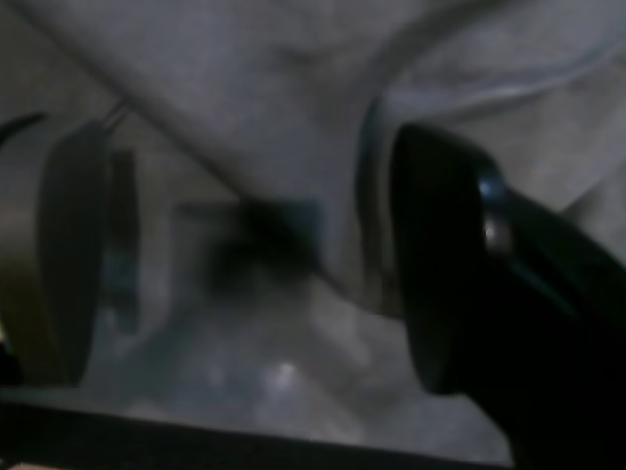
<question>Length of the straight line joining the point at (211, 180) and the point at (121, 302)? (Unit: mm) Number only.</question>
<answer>39</answer>
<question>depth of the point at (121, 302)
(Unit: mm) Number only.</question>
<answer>153</answer>
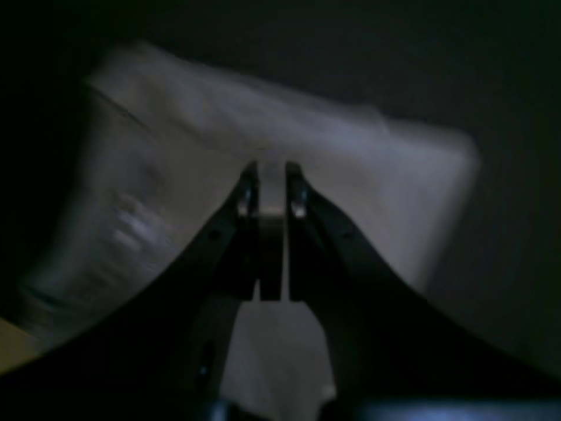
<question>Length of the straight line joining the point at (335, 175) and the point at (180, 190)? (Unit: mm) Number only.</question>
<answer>106</answer>
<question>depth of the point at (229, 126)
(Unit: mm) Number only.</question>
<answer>216</answer>
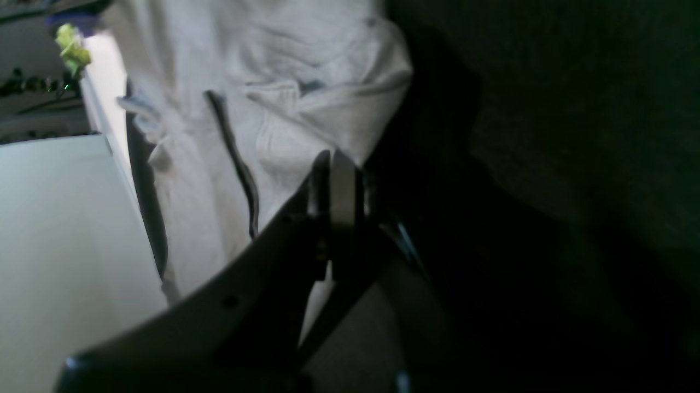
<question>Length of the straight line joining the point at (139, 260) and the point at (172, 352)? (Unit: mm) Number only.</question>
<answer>810</answer>
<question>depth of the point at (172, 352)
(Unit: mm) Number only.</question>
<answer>47</answer>
